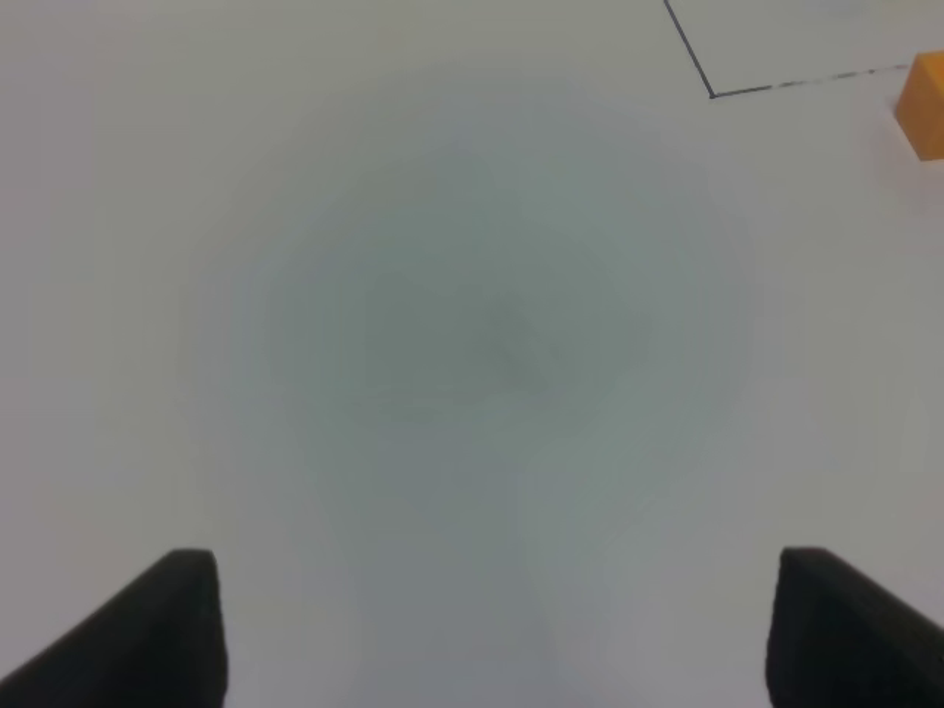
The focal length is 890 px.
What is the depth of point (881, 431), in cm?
38.2
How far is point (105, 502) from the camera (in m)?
0.382
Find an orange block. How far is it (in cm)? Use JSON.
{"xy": [921, 105], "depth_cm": 46.8}
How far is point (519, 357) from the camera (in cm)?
41.3
